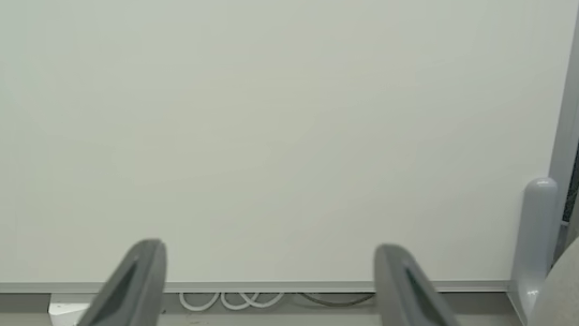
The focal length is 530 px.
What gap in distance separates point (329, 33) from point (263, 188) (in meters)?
0.22

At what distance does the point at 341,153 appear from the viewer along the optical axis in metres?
0.69

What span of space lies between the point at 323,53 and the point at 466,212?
0.950ft

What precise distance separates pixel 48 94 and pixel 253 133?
0.27 metres

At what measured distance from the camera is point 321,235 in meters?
0.74

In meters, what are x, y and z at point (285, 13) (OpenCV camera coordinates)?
(-0.005, -0.170, 0.623)

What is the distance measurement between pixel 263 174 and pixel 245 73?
0.14 m

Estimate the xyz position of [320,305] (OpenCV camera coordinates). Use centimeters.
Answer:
(5.1, 23.7, 85.3)

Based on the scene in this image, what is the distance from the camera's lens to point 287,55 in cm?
64.2

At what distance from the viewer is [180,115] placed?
68.5 cm

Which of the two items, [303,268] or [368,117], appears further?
[303,268]

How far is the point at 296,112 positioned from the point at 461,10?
220 mm

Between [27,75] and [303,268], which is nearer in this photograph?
[27,75]

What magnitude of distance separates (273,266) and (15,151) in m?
0.40

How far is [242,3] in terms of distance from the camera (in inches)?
24.53

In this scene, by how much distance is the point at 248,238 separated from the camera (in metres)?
0.75

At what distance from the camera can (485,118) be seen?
65.6cm

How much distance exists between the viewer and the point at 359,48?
2.077 ft

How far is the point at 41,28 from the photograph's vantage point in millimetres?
652

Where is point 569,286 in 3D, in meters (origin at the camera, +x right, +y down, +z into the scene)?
(0.224, 0.098, 0.409)

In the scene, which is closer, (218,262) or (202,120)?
(202,120)
